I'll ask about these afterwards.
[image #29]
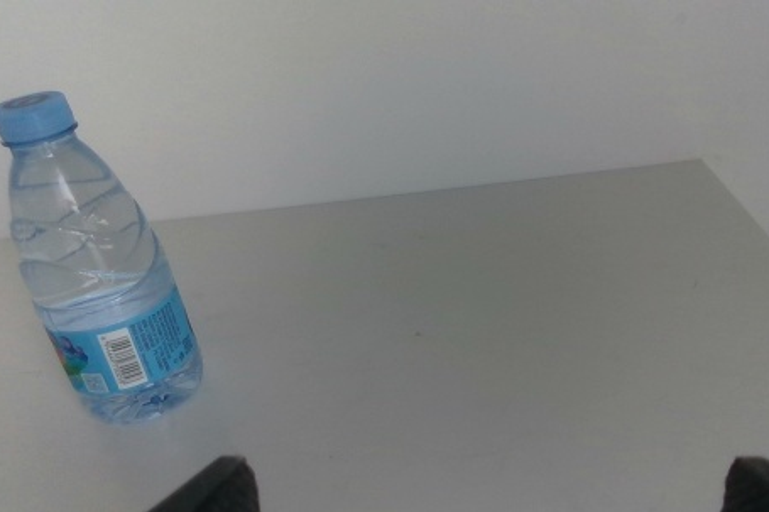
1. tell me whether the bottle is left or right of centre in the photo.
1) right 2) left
2)
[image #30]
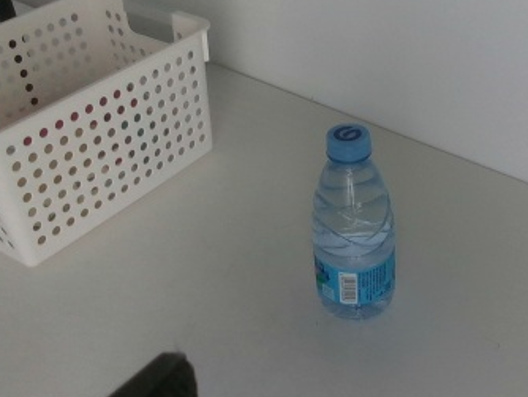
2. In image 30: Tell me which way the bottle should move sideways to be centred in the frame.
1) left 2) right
1)
